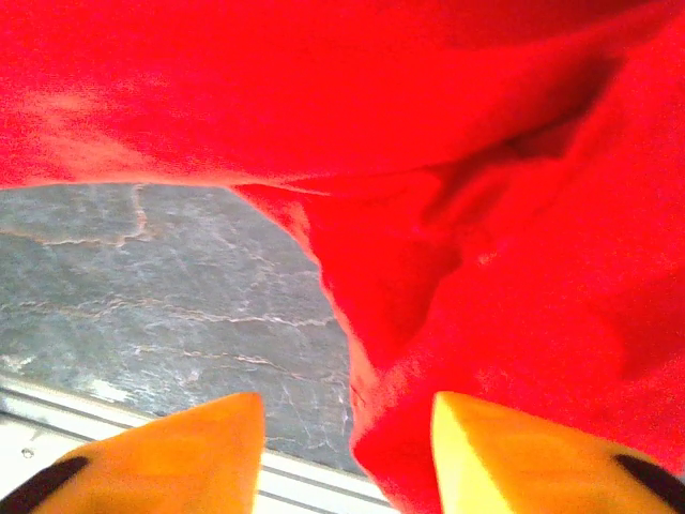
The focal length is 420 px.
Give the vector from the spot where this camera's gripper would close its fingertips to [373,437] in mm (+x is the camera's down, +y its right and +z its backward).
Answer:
(25, 8, -42)

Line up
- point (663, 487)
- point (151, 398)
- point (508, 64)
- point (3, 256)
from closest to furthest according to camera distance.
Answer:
1. point (663, 487)
2. point (508, 64)
3. point (3, 256)
4. point (151, 398)

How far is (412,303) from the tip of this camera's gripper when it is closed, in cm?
4.4

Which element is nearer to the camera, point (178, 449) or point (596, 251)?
point (178, 449)

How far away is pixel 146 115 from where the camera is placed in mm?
122

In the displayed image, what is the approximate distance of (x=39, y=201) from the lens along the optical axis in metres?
0.172

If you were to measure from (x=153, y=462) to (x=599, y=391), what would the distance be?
12.1 cm

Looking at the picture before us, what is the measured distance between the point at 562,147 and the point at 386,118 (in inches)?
1.70

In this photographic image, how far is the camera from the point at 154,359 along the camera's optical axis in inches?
8.28

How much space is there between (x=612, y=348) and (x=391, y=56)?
101 mm

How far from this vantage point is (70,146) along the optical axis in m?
0.138

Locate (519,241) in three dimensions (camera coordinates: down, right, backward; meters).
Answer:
(-0.003, 0.046, -0.111)

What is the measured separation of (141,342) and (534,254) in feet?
0.603

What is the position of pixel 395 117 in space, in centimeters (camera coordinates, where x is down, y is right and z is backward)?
(-3.4, 1.2, -10.4)

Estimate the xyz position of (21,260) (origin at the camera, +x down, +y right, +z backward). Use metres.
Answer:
(0.003, -0.153, -0.195)

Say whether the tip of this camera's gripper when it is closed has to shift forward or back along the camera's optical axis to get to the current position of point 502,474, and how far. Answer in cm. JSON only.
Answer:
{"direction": "back", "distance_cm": 3.3}

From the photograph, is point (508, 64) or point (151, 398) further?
point (151, 398)

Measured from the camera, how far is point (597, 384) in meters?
0.123

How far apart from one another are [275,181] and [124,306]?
0.119 meters

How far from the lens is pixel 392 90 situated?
0.334 feet

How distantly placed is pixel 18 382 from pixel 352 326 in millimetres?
252

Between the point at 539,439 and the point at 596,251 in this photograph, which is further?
the point at 596,251

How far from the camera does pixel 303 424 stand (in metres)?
0.207

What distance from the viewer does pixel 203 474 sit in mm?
61

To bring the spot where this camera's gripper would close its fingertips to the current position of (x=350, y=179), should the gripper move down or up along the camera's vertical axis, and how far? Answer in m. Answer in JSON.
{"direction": "up", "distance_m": 0.056}

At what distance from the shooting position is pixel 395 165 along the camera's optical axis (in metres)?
0.109

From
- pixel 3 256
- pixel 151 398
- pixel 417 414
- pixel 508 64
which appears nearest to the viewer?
pixel 508 64
